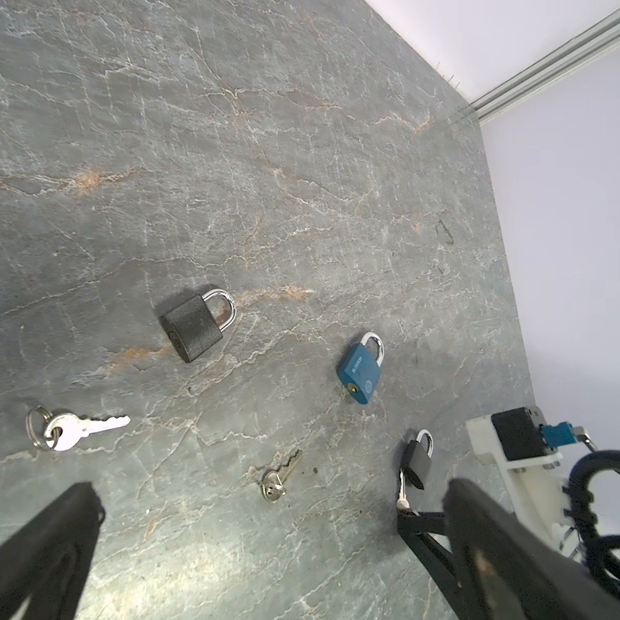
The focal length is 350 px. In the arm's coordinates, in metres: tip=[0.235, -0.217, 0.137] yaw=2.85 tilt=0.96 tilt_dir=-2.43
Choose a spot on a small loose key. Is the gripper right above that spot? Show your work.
Small loose key: pixel (278, 478)
Spot straight below the gripper: (119, 464)
Offset right in the picture ≈ 0.109 m
Offset up in the picture ≈ -0.016 m
Picture right, in the arm's axes = (cos(yaw), sin(yaw)) = (cos(2.85), sin(2.85)) = (-0.958, 0.287)
Picture up, in the arm's axes = (-sin(yaw), cos(yaw)) = (-0.287, -0.958)
Move = offset right × picture right + offset up × picture up = 0.109 × (-0.958, 0.287) + (-0.016) × (-0.287, -0.958) = (-0.100, 0.047) m
New position = tip + move = (0.235, -0.217) + (-0.100, 0.047) = (0.135, -0.170) m
Distance to move = √((-0.100)² + 0.047²) = 0.110 m
Lined up (within 0.02 m)? 0.110 ≥ 0.02, so no
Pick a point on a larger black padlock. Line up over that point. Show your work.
Larger black padlock: pixel (194, 324)
Spot straight below the gripper: (119, 464)
Offset right in the picture ≈ 0.032 m
Offset up in the picture ≈ 0.074 m
Picture right, in the arm's axes = (cos(yaw), sin(yaw)) = (cos(2.85), sin(2.85)) = (-0.958, 0.287)
Picture up, in the arm's axes = (-sin(yaw), cos(yaw)) = (-0.287, -0.958)
Move = offset right × picture right + offset up × picture up = 0.032 × (-0.958, 0.287) + 0.074 × (-0.287, -0.958) = (-0.052, -0.062) m
New position = tip + move = (0.235, -0.217) + (-0.052, -0.062) = (0.183, -0.279) m
Distance to move = √((-0.052)² + (-0.062)²) = 0.081 m
Lined up before the move (within 0.02 m)? 0.081 ≥ 0.02, so no
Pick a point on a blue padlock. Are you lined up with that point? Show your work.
Blue padlock: pixel (359, 370)
Spot straight below the gripper: (119, 464)
Offset right in the picture ≈ 0.188 m
Offset up in the picture ≈ 0.059 m
Picture right, in the arm's axes = (cos(yaw), sin(yaw)) = (cos(2.85), sin(2.85)) = (-0.958, 0.287)
Picture up, in the arm's axes = (-sin(yaw), cos(yaw)) = (-0.287, -0.958)
Move = offset right × picture right + offset up × picture up = 0.188 × (-0.958, 0.287) + 0.059 × (-0.287, -0.958) = (-0.197, -0.003) m
New position = tip + move = (0.235, -0.217) + (-0.197, -0.003) = (0.038, -0.220) m
Distance to move = √((-0.197)² + (-0.003)²) = 0.197 m
Lined up (within 0.02 m)? 0.197 ≥ 0.02, so no
